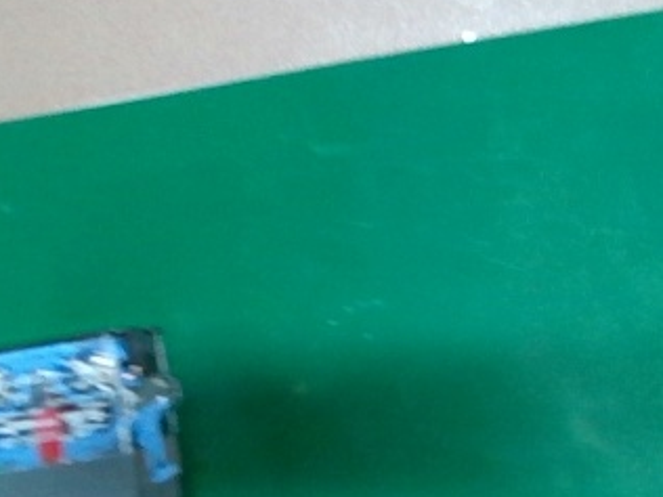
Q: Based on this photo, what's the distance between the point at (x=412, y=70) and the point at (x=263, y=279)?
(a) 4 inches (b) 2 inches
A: b
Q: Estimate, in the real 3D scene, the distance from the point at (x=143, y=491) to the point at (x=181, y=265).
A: 2 inches
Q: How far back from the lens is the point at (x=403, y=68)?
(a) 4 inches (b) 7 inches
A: b
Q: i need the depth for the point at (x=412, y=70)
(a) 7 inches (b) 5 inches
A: a
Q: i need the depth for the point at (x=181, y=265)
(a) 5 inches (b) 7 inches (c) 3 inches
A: b
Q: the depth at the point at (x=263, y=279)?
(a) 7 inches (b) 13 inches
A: a
